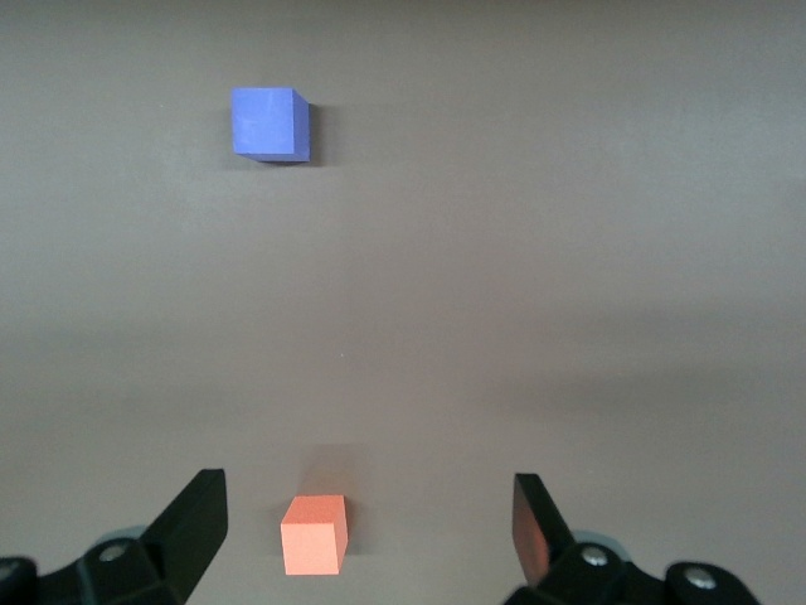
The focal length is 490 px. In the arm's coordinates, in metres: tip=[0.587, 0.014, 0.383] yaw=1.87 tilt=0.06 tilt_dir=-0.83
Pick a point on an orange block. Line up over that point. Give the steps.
Orange block: pixel (315, 522)
Going straight down, the gripper lands at: (412, 308)
Gap right in the image ≈ -0.108 m
Gap up in the image ≈ -0.232 m
Image right, in the arm's axes = (cos(yaw), sin(yaw)) = (cos(1.87), sin(1.87)) = (-0.295, 0.956)
Image up, in the arm's axes = (-sin(yaw), cos(yaw)) = (-0.956, -0.295)
Move = gap right · image right + gap up · image up = -0.108 · (-0.295, 0.956) + (-0.232) · (-0.956, -0.295) = (0.254, -0.035) m
Goal = tip + move = (0.587, 0.014) + (0.254, -0.035) = (0.841, -0.021) m
Length of the move = √(0.254² + (-0.035)²) = 0.256 m
Lined up to begin with (within 0.02 m)? 0.256 ≥ 0.02, so no
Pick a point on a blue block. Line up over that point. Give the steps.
Blue block: pixel (270, 116)
Going straight down, the gripper lands at: (412, 308)
Gap right in the image ≈ -0.131 m
Gap up in the image ≈ 0.194 m
Image right, in the arm's axes = (cos(yaw), sin(yaw)) = (cos(1.87), sin(1.87)) = (-0.295, 0.956)
Image up, in the arm's axes = (-sin(yaw), cos(yaw)) = (-0.956, -0.295)
Move = gap right · image right + gap up · image up = -0.131 · (-0.295, 0.956) + 0.194 · (-0.956, -0.295) = (-0.147, -0.182) m
Goal = tip + move = (0.587, 0.014) + (-0.147, -0.182) = (0.440, -0.168) m
Length of the move = √((-0.147)² + (-0.182)²) = 0.234 m
Lined up to begin with (within 0.02 m)? 0.234 ≥ 0.02, so no
